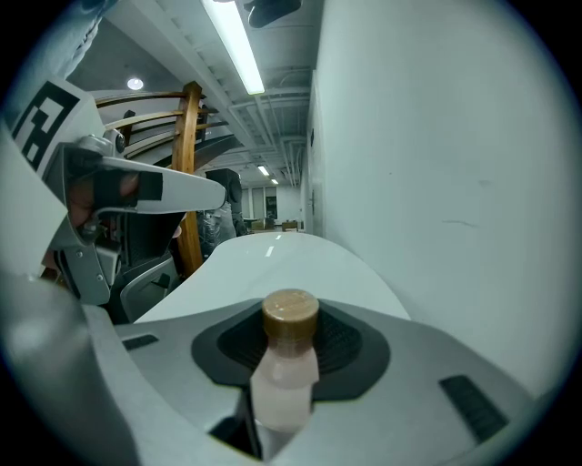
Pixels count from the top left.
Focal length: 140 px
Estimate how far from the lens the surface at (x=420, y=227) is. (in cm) About 19.1 centimetres.
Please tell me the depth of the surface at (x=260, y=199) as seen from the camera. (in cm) 418.6 centimetres, roughly.
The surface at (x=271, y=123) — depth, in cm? Its depth is about 173.5 centimetres.
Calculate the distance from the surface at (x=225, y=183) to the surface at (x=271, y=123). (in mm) I get 1175 millimetres.
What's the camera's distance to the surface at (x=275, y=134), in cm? 207.4 centimetres.
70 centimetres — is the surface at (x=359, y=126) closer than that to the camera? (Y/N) Y
